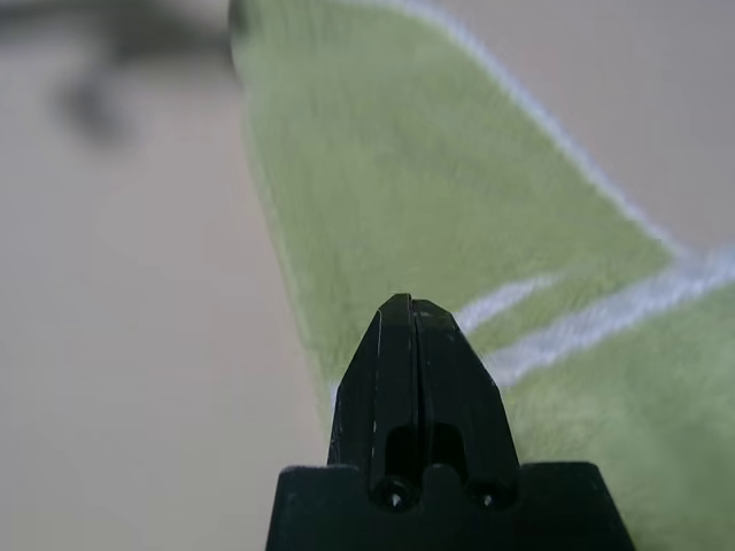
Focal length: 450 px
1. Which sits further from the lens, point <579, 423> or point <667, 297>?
Point <667, 297>.
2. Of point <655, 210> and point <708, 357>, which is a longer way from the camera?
Point <655, 210>.
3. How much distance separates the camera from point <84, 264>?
6.0 inches.
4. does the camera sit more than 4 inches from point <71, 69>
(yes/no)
Yes.
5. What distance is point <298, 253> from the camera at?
6.2 inches.
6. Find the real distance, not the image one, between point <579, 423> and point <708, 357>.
1.8 inches.
